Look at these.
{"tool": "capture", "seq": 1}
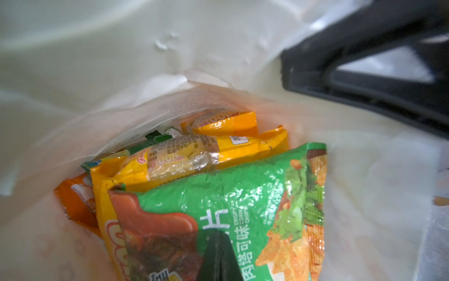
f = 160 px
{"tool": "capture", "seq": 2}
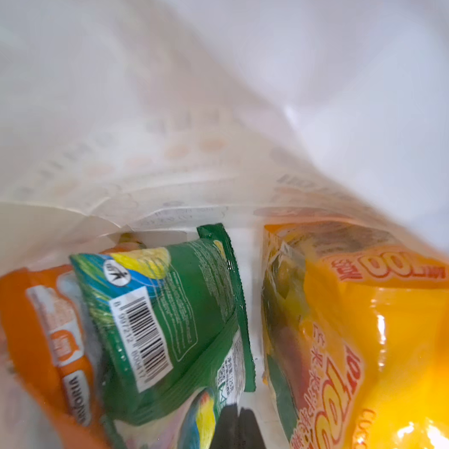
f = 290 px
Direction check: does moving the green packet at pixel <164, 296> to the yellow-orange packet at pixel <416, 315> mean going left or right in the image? right
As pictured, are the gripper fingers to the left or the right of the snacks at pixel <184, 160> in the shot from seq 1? right
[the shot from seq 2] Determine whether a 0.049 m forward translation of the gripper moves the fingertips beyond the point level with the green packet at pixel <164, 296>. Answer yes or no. yes
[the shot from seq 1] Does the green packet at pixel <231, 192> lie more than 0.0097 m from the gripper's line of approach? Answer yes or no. yes
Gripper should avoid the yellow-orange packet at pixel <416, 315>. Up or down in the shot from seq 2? down
